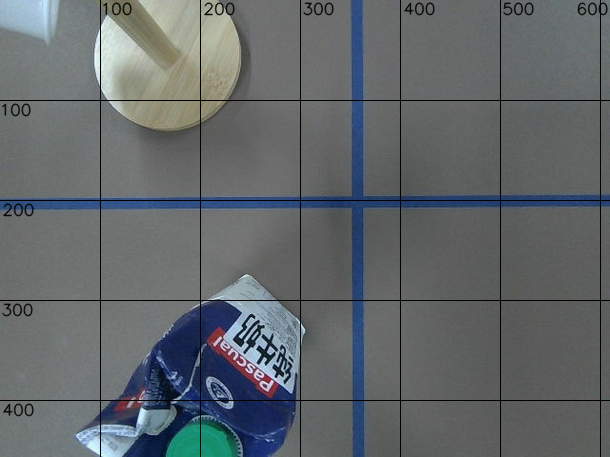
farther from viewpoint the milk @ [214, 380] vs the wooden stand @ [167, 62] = wooden stand
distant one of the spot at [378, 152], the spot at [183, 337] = spot at [378, 152]
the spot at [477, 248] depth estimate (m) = 0.378
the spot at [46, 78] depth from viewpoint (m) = 0.395
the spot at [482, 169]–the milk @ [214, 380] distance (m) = 0.283
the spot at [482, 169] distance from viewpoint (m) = 0.377
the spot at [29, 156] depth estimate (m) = 0.396
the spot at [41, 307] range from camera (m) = 0.396
